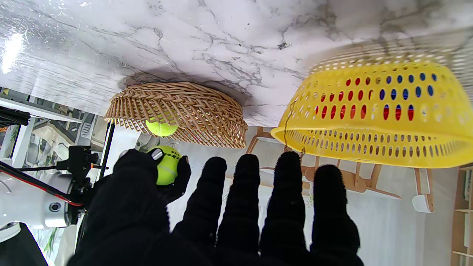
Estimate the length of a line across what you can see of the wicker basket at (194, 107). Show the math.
Physical span ≈ 23.7 cm
Edges: (113, 97), (246, 124)
Span in pixels = √((246 − 113)² + (124 − 97)²) = 136 px
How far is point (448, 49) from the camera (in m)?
0.14
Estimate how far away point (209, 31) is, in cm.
17.9
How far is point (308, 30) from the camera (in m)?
0.15
